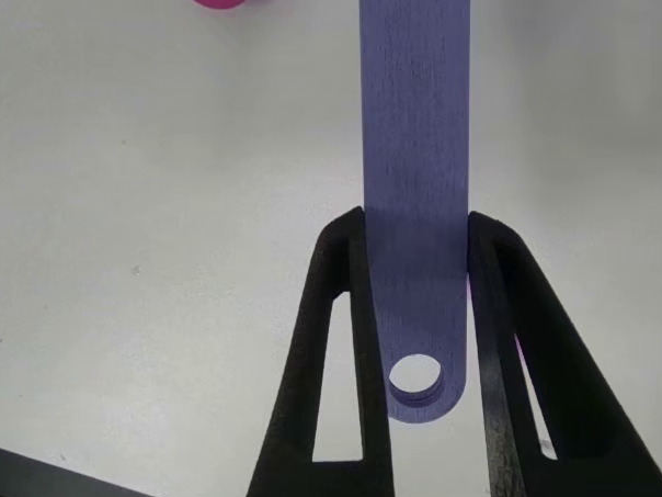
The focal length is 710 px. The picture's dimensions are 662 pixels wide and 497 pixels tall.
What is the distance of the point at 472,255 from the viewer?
11.7cm

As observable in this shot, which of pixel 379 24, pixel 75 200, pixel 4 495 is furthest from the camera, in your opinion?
pixel 4 495

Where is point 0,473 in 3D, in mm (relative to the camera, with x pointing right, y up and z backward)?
(-145, -99, -315)

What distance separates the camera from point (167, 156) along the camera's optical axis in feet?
0.58

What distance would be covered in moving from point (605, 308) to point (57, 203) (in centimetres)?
14.8

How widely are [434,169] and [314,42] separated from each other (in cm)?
5.9

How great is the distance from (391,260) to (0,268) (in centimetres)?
12.1

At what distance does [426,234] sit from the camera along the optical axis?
12.0 centimetres

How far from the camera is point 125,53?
16.5cm

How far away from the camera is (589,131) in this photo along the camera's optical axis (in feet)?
0.55

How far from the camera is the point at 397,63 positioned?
0.11m

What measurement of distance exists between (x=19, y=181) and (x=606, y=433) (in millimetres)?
154

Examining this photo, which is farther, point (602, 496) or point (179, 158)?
point (179, 158)

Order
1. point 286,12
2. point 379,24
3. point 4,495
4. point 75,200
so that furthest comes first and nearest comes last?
point 4,495 → point 75,200 → point 286,12 → point 379,24

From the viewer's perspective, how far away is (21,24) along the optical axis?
0.536ft

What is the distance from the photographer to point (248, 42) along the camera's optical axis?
0.533 ft

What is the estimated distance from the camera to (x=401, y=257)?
0.12 metres

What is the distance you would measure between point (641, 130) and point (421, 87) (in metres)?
0.08

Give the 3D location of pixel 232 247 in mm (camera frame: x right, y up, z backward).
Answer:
(-25, 0, -187)

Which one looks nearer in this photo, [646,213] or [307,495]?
[307,495]

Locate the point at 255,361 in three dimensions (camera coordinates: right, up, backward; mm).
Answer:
(-21, -32, -204)

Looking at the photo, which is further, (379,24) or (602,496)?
(379,24)
